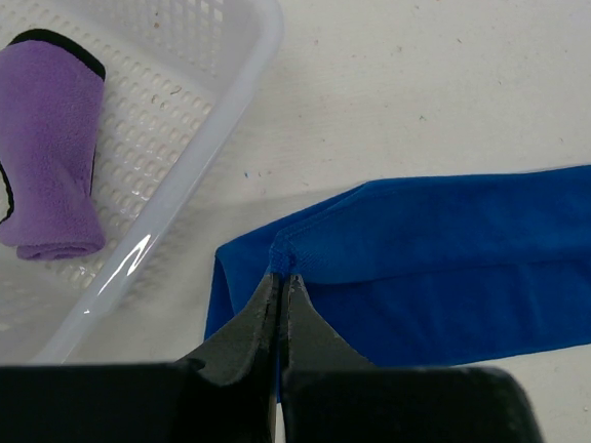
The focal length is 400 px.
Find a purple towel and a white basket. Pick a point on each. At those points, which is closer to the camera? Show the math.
Purple towel: pixel (41, 86), depth ≈ 24.9 cm
White basket: pixel (185, 35), depth ≈ 28.8 cm
Compare the depths: 24.9 < 28.8
Closer: purple towel
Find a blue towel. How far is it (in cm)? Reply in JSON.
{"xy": [436, 271], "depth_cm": 31.2}
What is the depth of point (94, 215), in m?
0.27
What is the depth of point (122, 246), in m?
0.20
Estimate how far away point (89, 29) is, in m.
0.32
